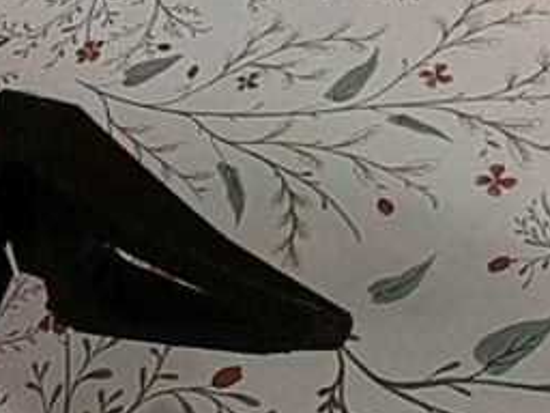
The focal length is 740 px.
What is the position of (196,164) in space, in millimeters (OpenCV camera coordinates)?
(-34, -18, 314)

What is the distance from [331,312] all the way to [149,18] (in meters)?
0.282

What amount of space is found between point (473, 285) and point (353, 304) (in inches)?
1.65

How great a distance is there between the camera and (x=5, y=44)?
429 mm

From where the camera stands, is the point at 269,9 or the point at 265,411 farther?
the point at 269,9

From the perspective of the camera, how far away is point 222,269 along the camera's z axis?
0.148 meters

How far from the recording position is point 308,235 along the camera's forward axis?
0.274 meters

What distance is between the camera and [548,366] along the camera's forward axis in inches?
8.43

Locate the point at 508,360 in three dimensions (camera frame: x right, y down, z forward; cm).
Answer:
(7.3, 4.9, 22.0)

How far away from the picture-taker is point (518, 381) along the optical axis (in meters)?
0.215

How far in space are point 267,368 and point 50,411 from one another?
0.286ft

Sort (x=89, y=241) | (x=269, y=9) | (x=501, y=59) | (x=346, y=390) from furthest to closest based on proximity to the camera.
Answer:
(x=269, y=9) → (x=501, y=59) → (x=346, y=390) → (x=89, y=241)

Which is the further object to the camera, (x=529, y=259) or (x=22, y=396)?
(x=22, y=396)

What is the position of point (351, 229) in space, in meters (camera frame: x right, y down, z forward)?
(0.028, 0.008, 0.269)

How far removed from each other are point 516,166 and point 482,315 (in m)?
0.063

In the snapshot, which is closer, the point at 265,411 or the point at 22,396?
the point at 265,411

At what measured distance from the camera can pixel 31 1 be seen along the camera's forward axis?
45.2 centimetres

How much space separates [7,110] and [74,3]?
0.313 meters

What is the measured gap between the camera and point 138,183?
148 mm

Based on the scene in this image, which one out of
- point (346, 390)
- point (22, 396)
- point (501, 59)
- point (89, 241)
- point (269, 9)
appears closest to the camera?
point (89, 241)

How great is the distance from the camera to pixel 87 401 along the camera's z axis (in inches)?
10.25

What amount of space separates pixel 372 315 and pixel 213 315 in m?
0.092

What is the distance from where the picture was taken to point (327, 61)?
32.8 centimetres
